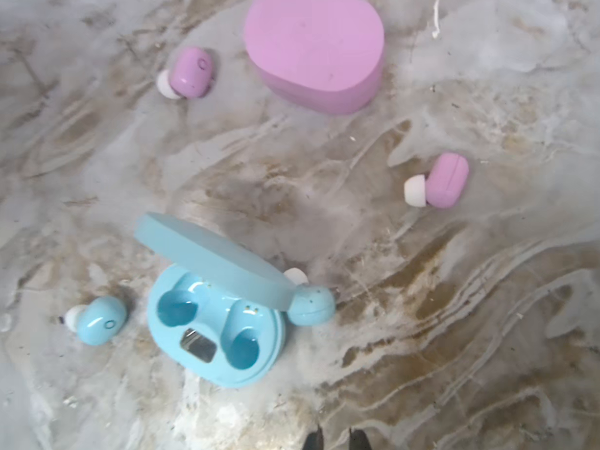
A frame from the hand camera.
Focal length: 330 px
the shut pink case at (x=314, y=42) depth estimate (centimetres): 13.0
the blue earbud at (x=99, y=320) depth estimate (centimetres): 14.3
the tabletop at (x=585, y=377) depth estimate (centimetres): 13.1
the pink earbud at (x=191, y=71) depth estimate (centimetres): 15.0
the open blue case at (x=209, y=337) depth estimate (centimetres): 13.1
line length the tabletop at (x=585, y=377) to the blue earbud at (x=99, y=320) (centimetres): 20.3
